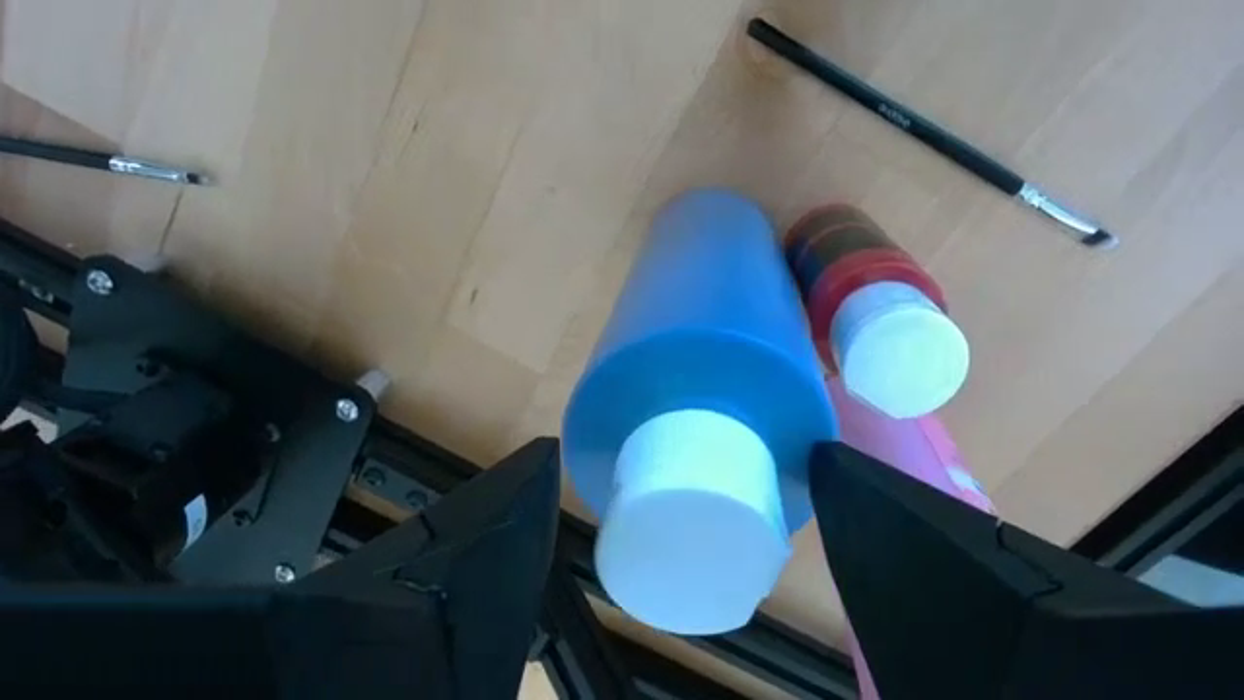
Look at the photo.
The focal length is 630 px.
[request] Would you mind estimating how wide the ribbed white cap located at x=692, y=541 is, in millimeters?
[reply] About 26 millimeters across.
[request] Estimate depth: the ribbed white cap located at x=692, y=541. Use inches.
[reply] Looks like 3.5 inches.
